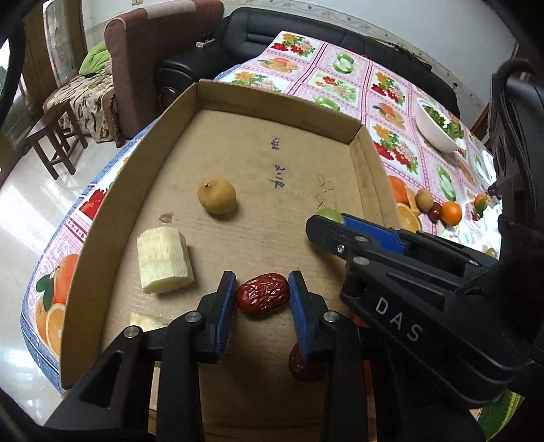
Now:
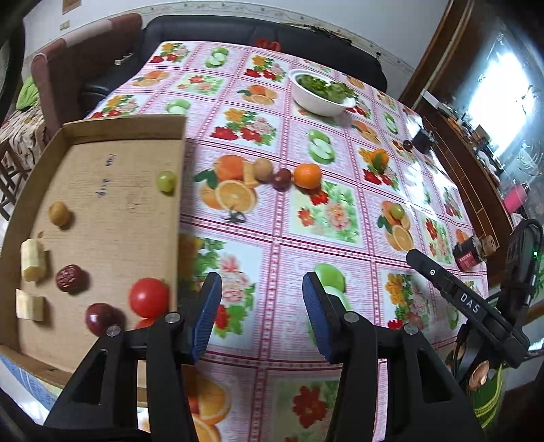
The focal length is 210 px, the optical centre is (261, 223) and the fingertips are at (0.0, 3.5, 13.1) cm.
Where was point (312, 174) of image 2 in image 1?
[456, 213]
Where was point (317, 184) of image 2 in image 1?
[457, 223]
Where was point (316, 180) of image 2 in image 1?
[458, 219]
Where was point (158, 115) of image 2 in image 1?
[328, 109]
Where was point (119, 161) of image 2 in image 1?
[287, 148]
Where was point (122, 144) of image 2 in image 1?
[283, 128]
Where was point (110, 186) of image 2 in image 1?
[286, 177]
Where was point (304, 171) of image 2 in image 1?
[451, 209]
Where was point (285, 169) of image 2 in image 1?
[437, 203]
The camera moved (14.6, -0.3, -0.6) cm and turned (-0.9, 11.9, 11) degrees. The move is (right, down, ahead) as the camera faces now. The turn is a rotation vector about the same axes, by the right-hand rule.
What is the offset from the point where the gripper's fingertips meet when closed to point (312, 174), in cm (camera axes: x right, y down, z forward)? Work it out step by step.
In image 1: (456, 213)
Lens distortion: too large to triangulate
Depth ≈ 23.5 cm
Right of the camera ≈ 5.8 cm
Down from the camera ≈ -5.7 cm
From the fingertips = (right, down, depth) - fingertips = (5.8, -5.7, 23.5) - (0.0, 3.5, 13.1) = (5.8, -9.2, 10.4) cm
Would the fingertips close on that exact spot? no
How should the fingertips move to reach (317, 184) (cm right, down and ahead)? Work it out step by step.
In image 1: (457, 223)
Lens distortion: too large to triangulate
Depth ≈ 24.2 cm
Right of the camera ≈ 6.6 cm
Down from the camera ≈ -4.6 cm
From the fingertips = (right, down, depth) - fingertips = (6.6, -4.6, 24.2) - (0.0, 3.5, 13.1) = (6.6, -8.1, 11.1) cm
Would the fingertips close on that exact spot? no
